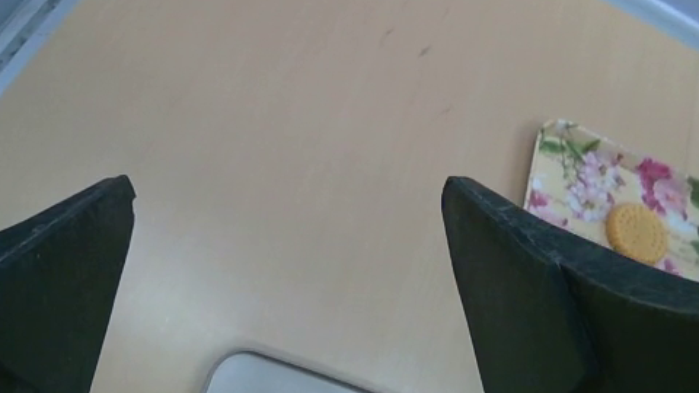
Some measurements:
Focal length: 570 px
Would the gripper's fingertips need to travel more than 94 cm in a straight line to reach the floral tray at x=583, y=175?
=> nope
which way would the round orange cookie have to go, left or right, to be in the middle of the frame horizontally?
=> left
